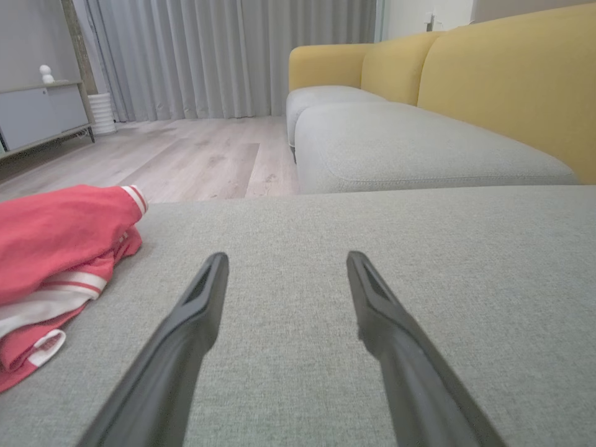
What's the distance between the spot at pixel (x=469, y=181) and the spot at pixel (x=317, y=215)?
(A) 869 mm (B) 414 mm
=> (B)
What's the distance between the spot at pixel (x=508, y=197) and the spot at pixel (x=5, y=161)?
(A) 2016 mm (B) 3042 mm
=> (B)
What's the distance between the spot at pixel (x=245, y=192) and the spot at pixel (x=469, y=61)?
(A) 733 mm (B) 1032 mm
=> (B)
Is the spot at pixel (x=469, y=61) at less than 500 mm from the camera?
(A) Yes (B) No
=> (B)
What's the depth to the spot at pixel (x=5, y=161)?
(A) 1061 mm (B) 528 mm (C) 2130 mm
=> (C)
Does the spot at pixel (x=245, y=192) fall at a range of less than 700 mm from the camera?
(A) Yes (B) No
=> (B)
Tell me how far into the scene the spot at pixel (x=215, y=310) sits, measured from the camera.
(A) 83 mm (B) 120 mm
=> (A)
